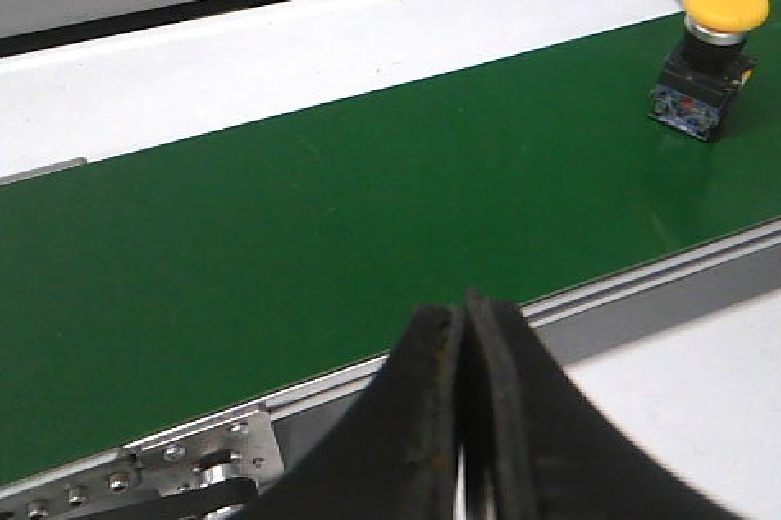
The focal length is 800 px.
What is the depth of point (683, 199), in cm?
38.1
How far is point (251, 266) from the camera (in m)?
0.35
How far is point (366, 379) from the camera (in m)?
0.33
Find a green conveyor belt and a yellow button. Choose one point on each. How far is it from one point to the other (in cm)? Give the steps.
Green conveyor belt: at (123, 297), depth ≈ 34.4 cm
Yellow button: at (722, 2), depth ≈ 35.4 cm
Offset across the image ≈ 28.8 cm
Depth offset = 35.4 - 34.4 = 1.0 cm
Straight-line distance = √(offset across the image² + depth offset²) = √(28.8² + 1.0²) = 28.8 cm
